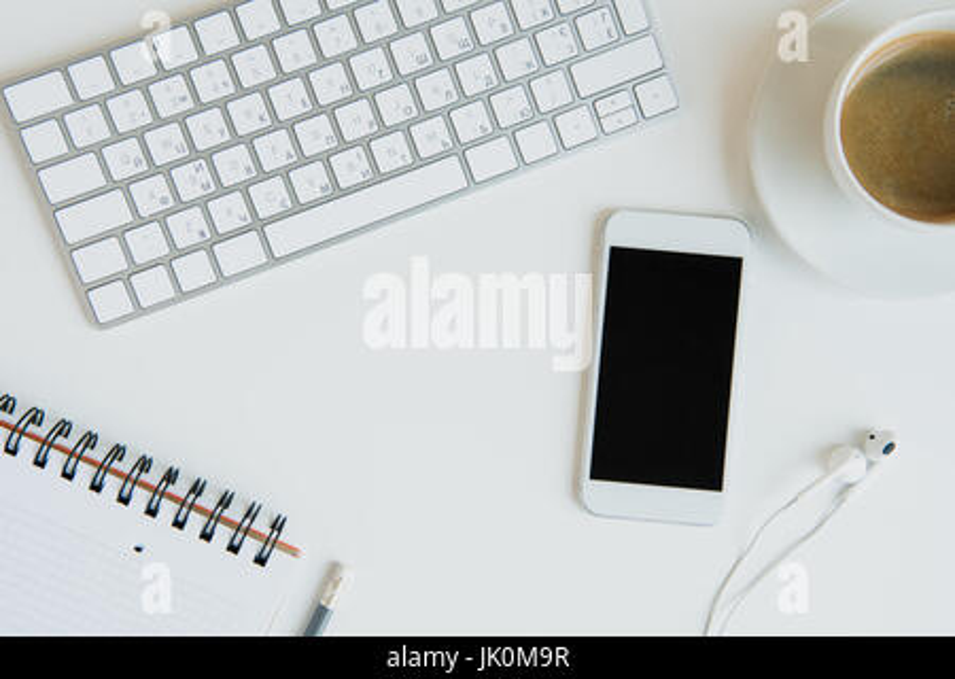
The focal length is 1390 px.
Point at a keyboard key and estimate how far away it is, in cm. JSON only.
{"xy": [366, 206], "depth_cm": 61.6}
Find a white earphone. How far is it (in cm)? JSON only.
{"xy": [837, 474], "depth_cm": 62.8}
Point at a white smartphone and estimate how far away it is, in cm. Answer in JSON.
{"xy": [665, 366], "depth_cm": 63.1}
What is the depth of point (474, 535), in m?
0.638
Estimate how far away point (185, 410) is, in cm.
63.2
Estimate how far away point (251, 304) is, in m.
0.629
